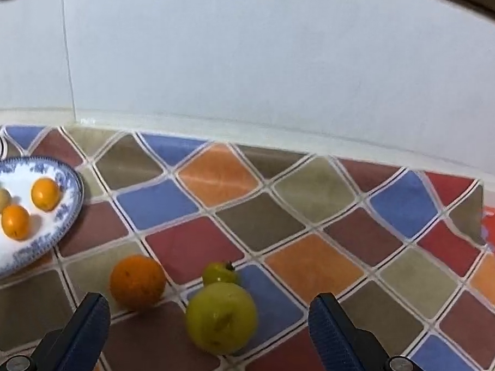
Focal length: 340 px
Q: Depth-wise, the orange at <137, 282> or the large green apple at <220, 325>: which comes first?
A: the large green apple
Q: Of the blue-and-white plate at <62, 223> and the checkered cloth at <232, 204>, which one is farther from the camera?
A: the checkered cloth
Q: For my lab report, what is the width of the large green apple at <220, 325>?
A: 4.6 cm
Q: What's the camera's distance to the worktop at <313, 259>?
A: 28.8 cm
